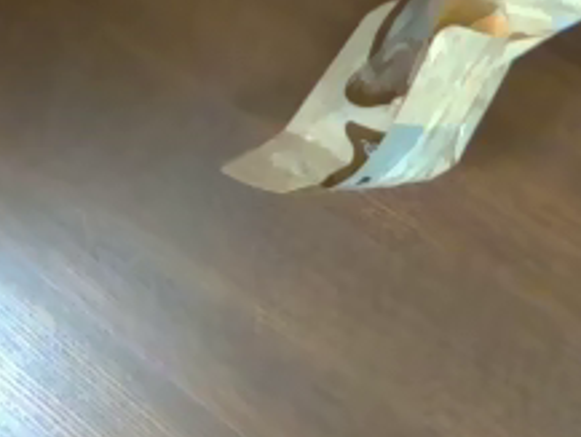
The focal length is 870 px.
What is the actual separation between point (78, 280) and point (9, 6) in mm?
152

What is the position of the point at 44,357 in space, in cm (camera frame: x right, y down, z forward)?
(-12.1, 6.9, 47.1)

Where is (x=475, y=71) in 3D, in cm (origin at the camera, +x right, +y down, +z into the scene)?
(7.4, -5.9, 33.8)

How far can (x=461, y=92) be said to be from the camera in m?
0.341

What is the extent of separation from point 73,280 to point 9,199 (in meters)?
0.056

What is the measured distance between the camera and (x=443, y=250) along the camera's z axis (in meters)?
0.412

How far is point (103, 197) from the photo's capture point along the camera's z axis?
0.464 metres

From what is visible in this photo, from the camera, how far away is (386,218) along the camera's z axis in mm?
420

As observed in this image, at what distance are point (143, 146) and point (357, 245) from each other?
0.123 m

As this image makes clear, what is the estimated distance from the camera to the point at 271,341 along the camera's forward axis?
43.6 cm

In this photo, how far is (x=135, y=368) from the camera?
45.6 cm

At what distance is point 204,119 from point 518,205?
163mm

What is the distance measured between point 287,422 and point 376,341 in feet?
0.190

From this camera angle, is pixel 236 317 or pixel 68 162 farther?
pixel 68 162

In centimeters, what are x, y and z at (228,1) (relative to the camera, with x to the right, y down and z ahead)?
(-3.1, -11.1, 44.7)

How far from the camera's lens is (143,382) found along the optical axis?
455mm

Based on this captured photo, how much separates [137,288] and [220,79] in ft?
0.369

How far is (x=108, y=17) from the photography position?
0.467 m

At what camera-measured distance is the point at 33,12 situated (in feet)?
1.574
